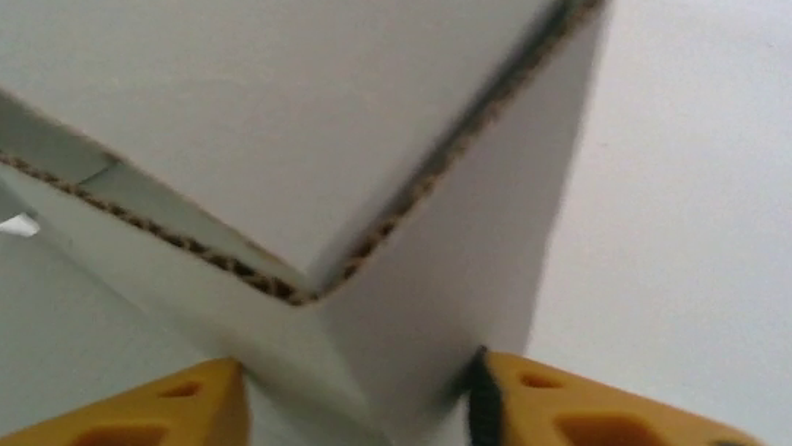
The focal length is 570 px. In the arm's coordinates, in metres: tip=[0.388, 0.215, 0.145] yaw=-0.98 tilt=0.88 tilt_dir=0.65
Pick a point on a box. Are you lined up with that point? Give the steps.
Box: pixel (341, 171)
Where the gripper would land if lowered vertically: (368, 387)
Error right in the picture ≈ 0.002 m
Error up in the picture ≈ 0.016 m
Picture right, in the arm's axes = (cos(yaw), sin(yaw)) = (cos(-0.98), sin(-0.98)) = (0.557, -0.830)
Picture up, in the arm's axes = (-sin(yaw), cos(yaw)) = (0.830, 0.557)
Move = error right · picture right + error up · picture up = 0.002 · (0.557, -0.830) + 0.016 · (0.830, 0.557) = (0.014, 0.007) m
Target = tip + move = (0.388, 0.215) + (0.014, 0.007) = (0.402, 0.222) m
Distance to move = √(0.014² + 0.007²) = 0.016 m
Lined up (within 0.02 m)? 0.016 < 0.02, so yes
